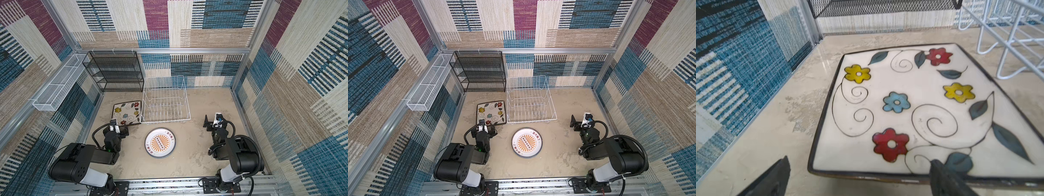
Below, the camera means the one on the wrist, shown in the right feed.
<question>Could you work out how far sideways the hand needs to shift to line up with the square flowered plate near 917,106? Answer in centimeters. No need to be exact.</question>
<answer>Right by 8cm.</answer>
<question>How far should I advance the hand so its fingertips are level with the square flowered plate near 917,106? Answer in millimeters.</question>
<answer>Roughly 88mm.</answer>
